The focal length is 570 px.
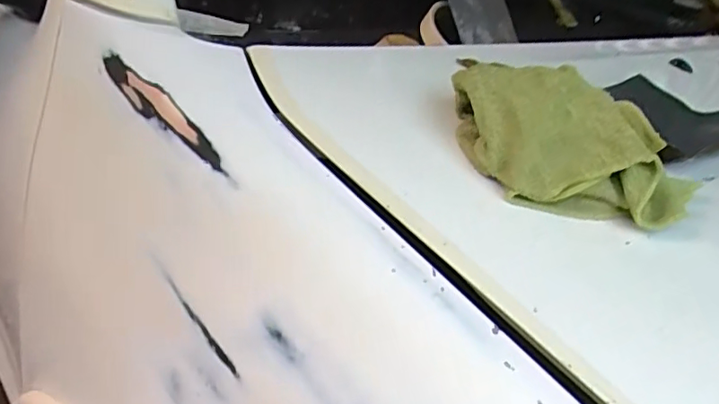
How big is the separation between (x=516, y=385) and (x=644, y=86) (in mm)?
369

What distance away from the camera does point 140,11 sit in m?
0.46

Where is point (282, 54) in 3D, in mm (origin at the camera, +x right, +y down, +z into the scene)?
(-60, -115, 447)

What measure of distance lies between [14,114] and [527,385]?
926 millimetres

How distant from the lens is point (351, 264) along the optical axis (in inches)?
12.25

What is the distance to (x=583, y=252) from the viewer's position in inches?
13.24

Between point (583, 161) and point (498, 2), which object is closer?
point (583, 161)

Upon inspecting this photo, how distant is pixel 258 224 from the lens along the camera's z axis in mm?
343

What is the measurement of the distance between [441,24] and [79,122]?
37.0 cm

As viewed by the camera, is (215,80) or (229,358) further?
(215,80)

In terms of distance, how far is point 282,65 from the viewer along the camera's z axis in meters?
0.46

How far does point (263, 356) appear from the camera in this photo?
313 mm

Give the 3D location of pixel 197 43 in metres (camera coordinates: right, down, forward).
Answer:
(-0.127, -0.124, 0.447)

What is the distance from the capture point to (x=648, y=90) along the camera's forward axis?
0.52 m

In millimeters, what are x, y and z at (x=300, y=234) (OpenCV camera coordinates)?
(-34, 19, 330)

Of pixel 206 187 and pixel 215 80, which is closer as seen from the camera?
pixel 206 187

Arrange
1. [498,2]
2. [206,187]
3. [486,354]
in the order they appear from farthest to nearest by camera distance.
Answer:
[498,2] > [206,187] > [486,354]

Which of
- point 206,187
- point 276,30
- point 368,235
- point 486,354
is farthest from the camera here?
point 276,30

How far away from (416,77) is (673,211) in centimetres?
24.7

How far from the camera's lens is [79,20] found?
0.49 meters

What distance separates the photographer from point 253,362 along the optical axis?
12.49 inches

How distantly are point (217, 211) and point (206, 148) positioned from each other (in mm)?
44
